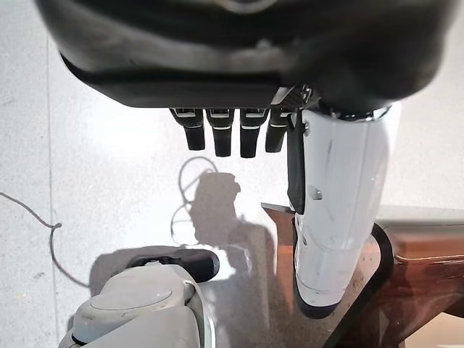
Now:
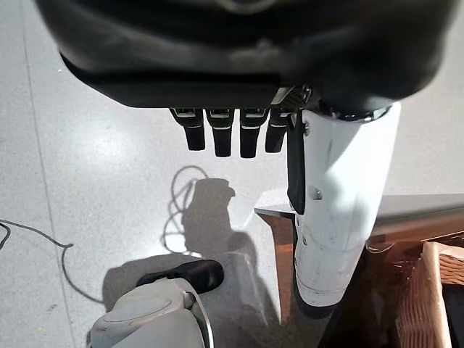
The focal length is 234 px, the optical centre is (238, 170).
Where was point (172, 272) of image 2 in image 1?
[166, 257]
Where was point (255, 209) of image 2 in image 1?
[262, 204]
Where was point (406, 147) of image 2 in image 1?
[433, 159]
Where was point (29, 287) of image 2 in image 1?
[19, 251]
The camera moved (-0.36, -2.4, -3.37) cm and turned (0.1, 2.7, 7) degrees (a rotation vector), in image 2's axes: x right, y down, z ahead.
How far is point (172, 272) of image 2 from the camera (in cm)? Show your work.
Same point in image 1: (166, 257)
Lens distortion: small
With the camera's turn undone = (166, 257) rotated by (-0.1, -2.7, -7) degrees = (165, 268)
Shift in x = 165 − 172 = -7 px, too small to triangulate
Depth by eye ≈ 49.8 cm
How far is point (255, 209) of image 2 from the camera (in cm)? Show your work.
Same point in image 1: (262, 204)
Lens distortion: small
With the camera's turn undone = (262, 204) rotated by (-0.1, -2.7, -7) degrees = (255, 202)
Shift in y = 202 − 209 = -7 px, too small to triangulate
Depth by eye ≈ 57.1 cm
